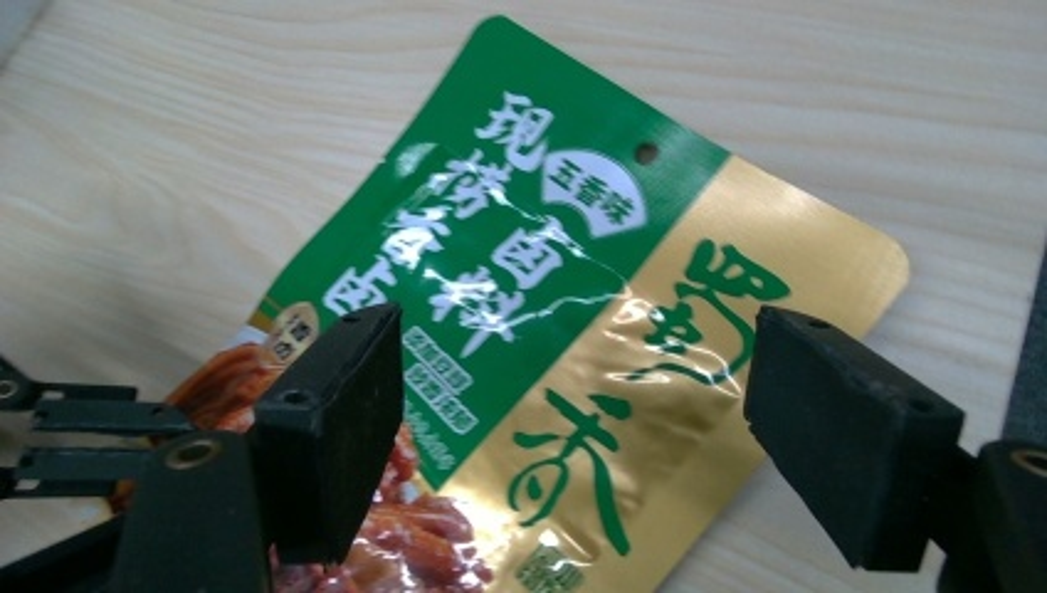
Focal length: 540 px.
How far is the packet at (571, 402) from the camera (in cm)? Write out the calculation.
True size ≈ 15.5 cm
Edge pixels: (341, 211), (710, 517)
Size in pixels = √((710 − 341)² + (517 − 211)²) = 479 px
Distance from the camera = focal length × true size ÷ size in pixels = 540 × 15.5 ÷ 479 = 17.5 cm
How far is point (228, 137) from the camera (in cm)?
23.4
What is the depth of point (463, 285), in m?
0.17
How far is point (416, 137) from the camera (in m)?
0.20
